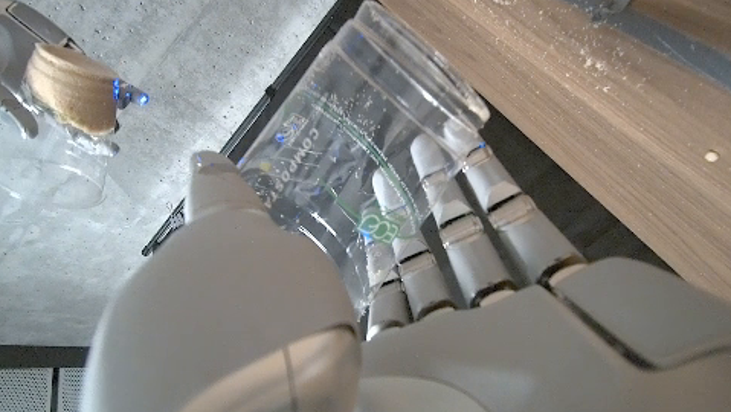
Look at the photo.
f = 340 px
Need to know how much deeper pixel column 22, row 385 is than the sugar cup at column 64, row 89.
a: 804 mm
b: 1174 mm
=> a
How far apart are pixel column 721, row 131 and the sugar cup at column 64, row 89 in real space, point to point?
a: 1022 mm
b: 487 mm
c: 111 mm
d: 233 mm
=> b
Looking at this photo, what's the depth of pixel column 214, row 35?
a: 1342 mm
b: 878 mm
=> b
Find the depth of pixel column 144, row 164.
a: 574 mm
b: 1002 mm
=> b
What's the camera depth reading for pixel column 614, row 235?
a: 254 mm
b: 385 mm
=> b
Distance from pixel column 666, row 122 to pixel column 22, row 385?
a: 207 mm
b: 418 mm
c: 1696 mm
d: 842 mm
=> c
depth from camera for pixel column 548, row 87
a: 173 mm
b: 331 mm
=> b
